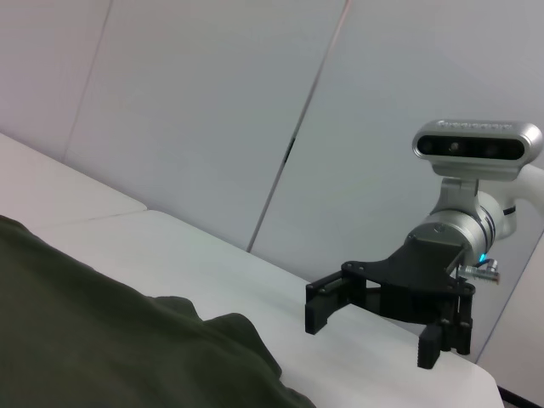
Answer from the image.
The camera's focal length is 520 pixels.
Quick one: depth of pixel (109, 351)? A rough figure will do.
I'd estimate 42 cm.
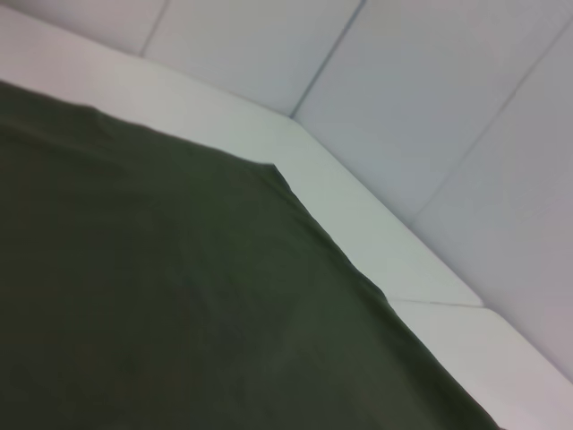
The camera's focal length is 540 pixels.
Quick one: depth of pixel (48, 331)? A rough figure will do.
I'd estimate 31 cm.
